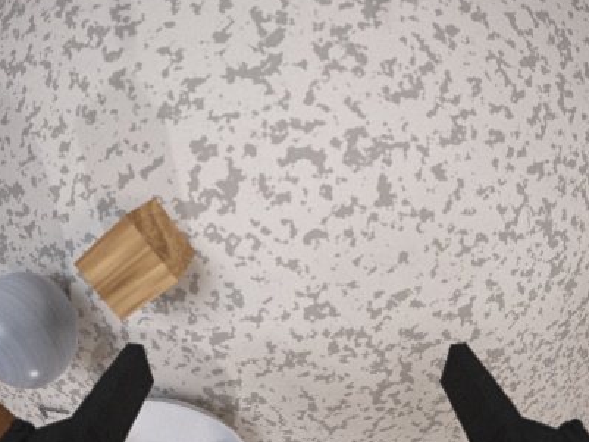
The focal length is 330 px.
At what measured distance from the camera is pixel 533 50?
134mm

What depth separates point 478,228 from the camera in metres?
0.162

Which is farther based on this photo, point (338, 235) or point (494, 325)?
point (494, 325)

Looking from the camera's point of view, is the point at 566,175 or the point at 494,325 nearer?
the point at 566,175

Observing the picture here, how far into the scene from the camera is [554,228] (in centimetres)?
16.4

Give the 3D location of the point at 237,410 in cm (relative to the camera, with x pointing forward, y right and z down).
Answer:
(19.0, -3.9, 12.7)

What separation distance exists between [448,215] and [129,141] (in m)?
0.165

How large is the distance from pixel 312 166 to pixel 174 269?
77mm

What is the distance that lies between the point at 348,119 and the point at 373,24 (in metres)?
0.050

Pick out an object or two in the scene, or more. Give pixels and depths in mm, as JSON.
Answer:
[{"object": "hex key", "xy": [55, 410], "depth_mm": 186}, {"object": "ball", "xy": [25, 329], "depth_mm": 109}, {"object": "block", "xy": [137, 259], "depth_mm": 122}]

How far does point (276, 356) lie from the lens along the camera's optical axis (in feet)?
0.584

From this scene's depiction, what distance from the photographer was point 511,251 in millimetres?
167

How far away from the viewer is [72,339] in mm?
137

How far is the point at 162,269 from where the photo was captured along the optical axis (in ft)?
0.407

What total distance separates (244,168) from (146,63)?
0.071 m

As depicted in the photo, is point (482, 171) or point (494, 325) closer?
point (482, 171)

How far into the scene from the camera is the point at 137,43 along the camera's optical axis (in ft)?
0.421

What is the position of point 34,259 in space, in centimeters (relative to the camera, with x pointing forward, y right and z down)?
(15.4, -16.0, 1.8)
